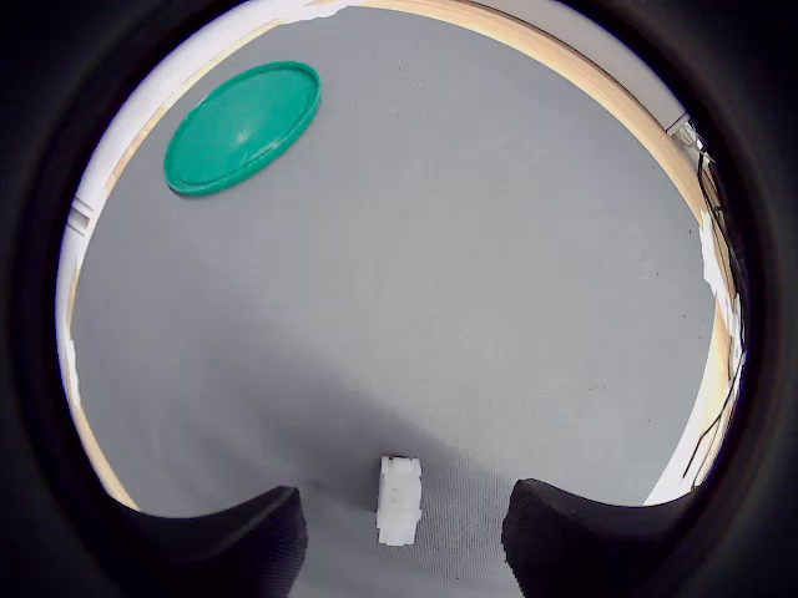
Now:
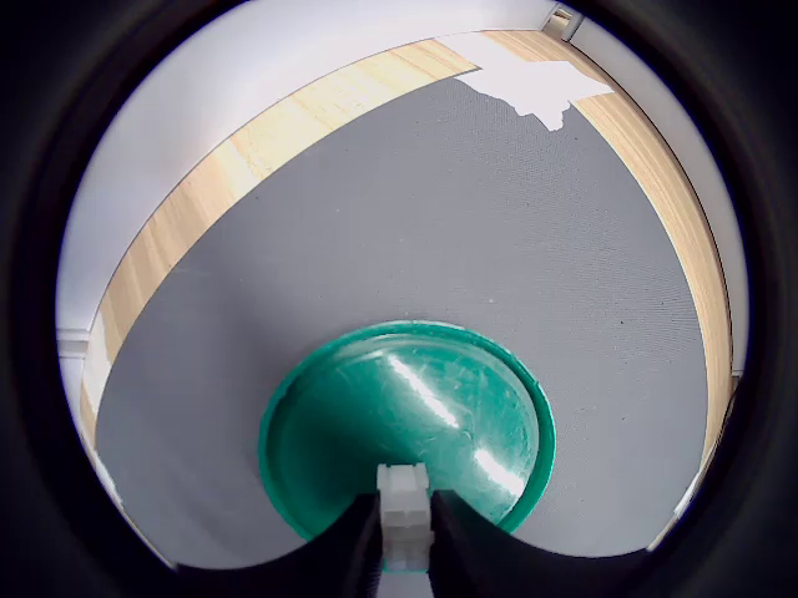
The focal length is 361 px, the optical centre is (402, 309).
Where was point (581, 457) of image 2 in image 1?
[359, 84]
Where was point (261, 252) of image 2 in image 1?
[190, 96]
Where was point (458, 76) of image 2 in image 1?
[281, 22]
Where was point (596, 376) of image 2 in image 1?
[353, 56]
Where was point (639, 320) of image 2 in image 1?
[391, 37]
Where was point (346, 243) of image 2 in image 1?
[221, 76]
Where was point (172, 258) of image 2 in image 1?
[152, 125]
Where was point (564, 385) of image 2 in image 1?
[325, 63]
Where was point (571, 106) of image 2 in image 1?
[348, 5]
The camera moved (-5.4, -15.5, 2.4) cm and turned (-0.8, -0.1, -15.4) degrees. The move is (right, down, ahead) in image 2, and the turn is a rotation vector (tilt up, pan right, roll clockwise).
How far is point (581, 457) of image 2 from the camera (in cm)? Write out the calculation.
Same point in image 1: (359, 84)
Lens distortion: too large to triangulate
Depth by eye ~ 9.5 cm
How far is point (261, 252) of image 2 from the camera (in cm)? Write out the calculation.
Same point in image 1: (190, 96)
Lens distortion: too large to triangulate
Depth by eye ~ 9.5 cm
